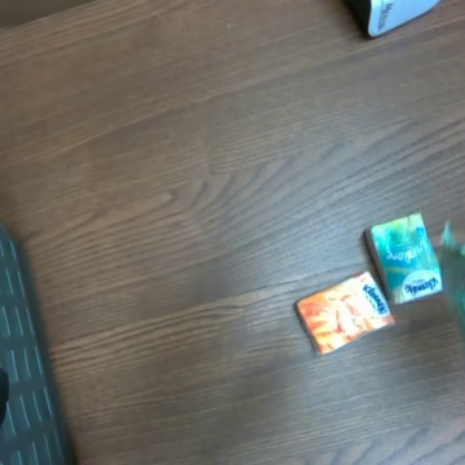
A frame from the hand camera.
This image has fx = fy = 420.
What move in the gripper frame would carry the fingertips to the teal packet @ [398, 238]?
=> The gripper should go 15.5 centimeters right, 10.0 centimeters down and 27.1 centimeters forward.
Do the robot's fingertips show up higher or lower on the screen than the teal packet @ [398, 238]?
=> In the camera image, the robot's fingertips appear lower than the teal packet @ [398, 238].
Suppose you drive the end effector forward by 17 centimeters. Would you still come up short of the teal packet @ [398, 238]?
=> yes
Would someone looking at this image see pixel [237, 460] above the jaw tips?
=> No.
